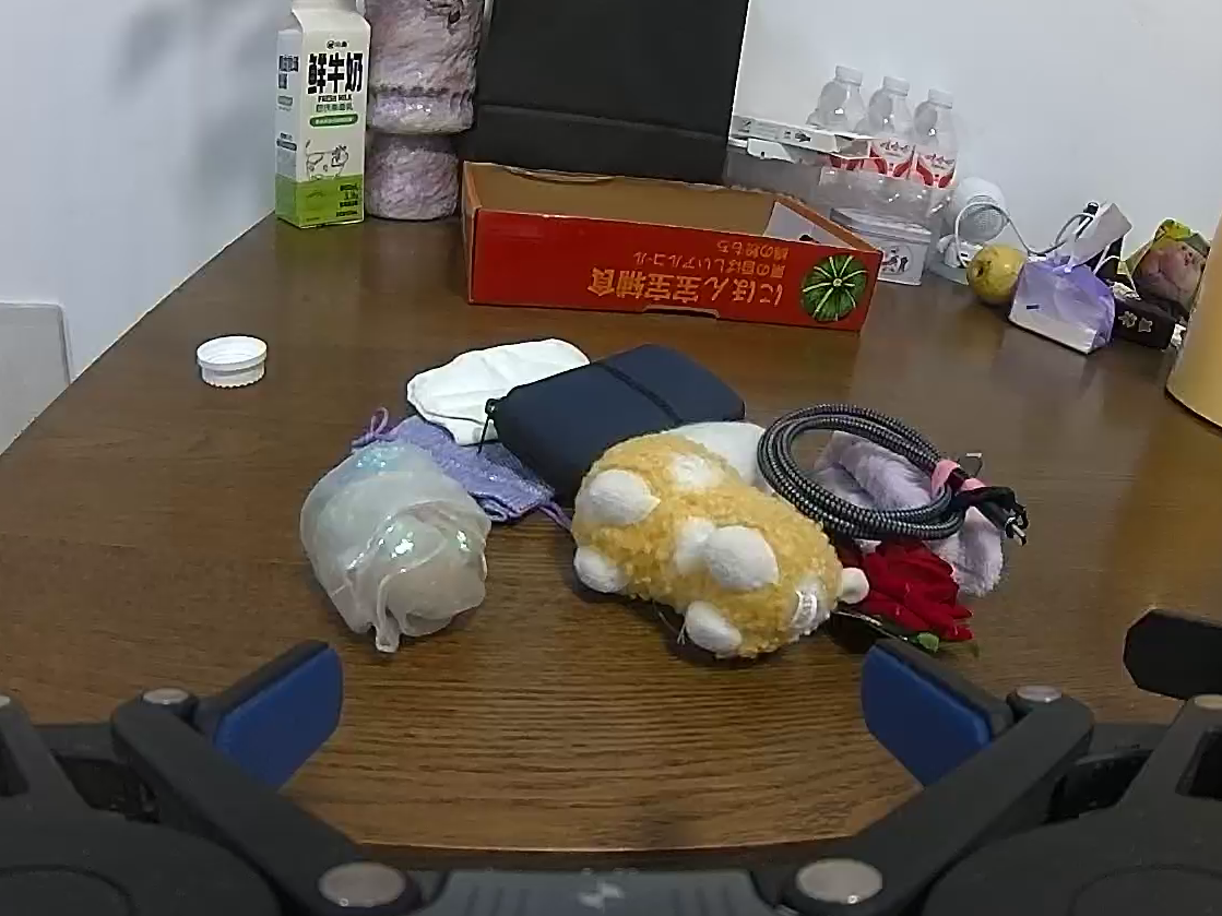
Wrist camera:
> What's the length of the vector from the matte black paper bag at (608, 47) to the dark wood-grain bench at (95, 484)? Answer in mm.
645 millimeters
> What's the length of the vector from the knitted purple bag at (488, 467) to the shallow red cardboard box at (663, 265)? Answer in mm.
290 millimeters
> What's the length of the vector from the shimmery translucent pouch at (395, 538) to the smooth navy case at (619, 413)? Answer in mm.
161 millimeters
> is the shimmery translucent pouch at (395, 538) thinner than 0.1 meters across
yes
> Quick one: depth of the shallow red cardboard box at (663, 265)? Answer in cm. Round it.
61 centimeters
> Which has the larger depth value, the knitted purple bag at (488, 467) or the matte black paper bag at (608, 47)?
the matte black paper bag
